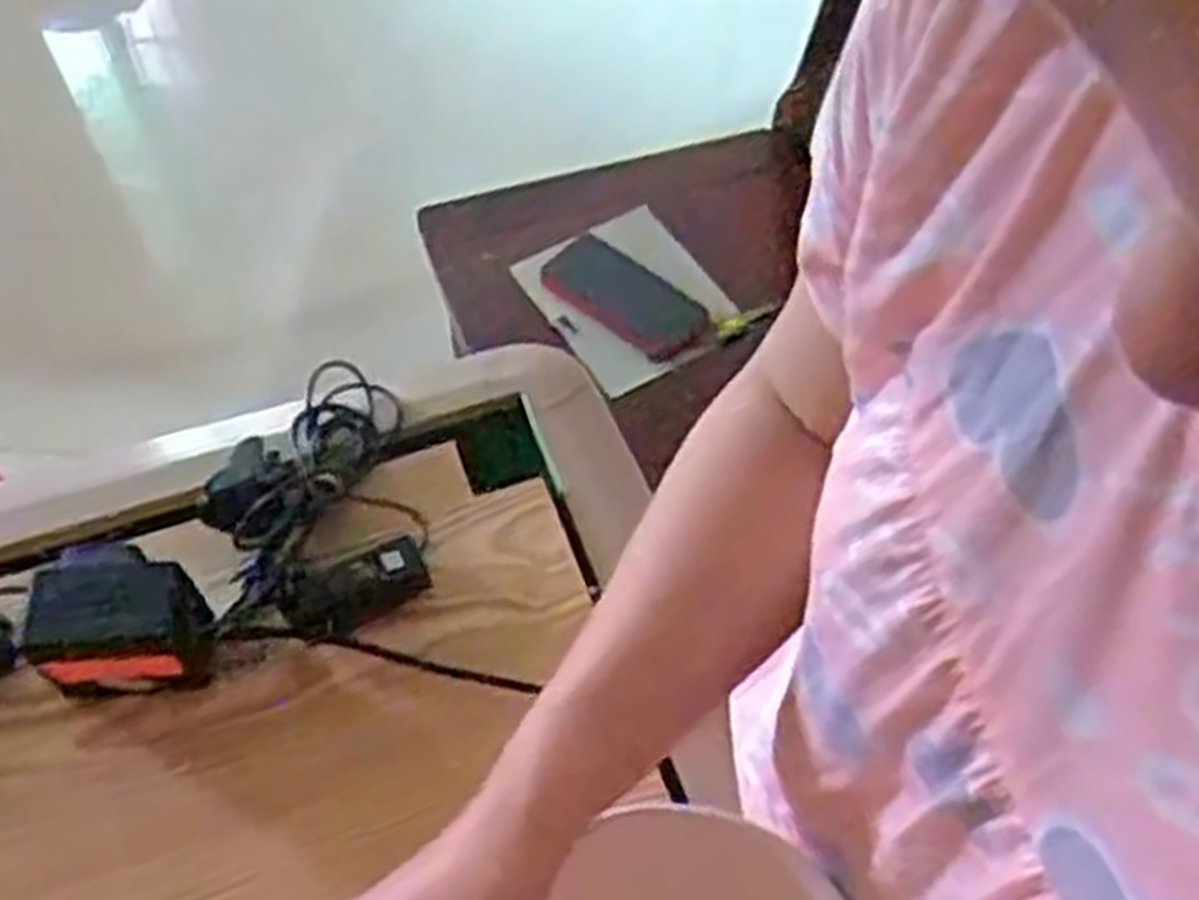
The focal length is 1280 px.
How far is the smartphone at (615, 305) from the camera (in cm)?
125.4
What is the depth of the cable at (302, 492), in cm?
73.5
